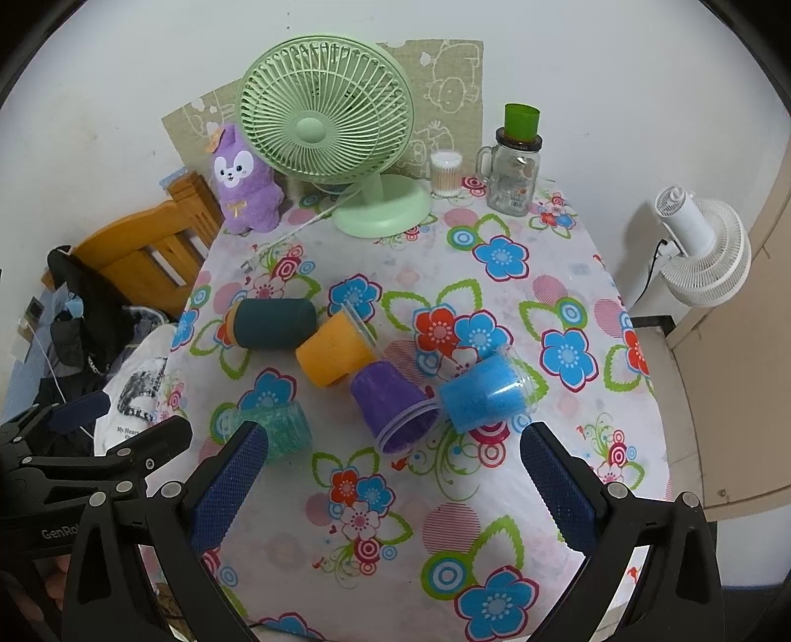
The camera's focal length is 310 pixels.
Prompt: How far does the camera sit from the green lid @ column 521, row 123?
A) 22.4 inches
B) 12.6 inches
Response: B) 12.6 inches

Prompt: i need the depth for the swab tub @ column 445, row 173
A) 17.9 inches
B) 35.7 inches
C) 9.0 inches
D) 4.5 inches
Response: A) 17.9 inches

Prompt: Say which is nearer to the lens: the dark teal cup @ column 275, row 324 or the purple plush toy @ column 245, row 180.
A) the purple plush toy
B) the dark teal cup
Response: B) the dark teal cup

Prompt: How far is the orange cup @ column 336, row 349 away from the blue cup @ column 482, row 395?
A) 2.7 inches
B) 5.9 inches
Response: B) 5.9 inches

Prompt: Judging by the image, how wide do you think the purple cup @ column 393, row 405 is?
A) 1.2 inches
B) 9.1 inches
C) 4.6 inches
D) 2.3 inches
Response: D) 2.3 inches

